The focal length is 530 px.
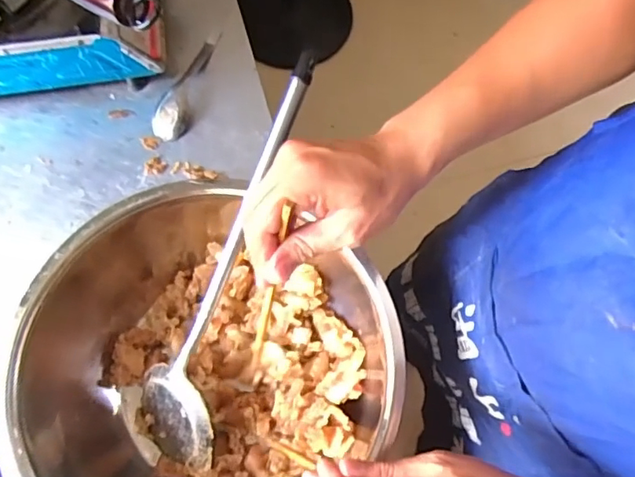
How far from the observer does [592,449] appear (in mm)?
365

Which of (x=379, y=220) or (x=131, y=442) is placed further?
(x=131, y=442)

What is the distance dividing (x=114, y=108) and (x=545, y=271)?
545 millimetres

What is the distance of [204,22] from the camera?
73.9 cm

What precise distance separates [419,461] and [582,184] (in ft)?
0.681

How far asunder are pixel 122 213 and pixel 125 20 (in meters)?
0.178

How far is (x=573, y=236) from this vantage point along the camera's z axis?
1.098ft

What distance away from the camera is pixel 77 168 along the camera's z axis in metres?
0.647

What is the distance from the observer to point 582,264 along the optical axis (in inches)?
12.83

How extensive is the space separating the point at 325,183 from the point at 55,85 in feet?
1.555

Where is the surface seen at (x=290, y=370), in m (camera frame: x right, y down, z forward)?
(-0.026, 0.131, 0.524)

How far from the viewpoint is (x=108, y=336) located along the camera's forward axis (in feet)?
1.875

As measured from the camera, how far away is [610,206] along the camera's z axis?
304 millimetres

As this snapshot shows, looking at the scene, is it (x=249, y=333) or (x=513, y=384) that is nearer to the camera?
(x=513, y=384)

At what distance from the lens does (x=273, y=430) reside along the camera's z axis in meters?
0.532

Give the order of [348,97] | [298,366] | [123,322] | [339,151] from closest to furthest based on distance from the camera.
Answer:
[339,151]
[298,366]
[123,322]
[348,97]

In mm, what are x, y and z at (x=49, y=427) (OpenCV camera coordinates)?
(-266, 187, 528)

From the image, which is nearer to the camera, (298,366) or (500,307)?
(500,307)

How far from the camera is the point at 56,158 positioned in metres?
0.650

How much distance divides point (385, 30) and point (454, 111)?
1582mm

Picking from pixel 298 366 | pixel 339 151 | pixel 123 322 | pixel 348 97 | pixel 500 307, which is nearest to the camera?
pixel 339 151

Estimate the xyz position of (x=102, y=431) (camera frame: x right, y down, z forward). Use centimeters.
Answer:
(-22.3, 20.1, 55.4)

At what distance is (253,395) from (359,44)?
1.547 meters
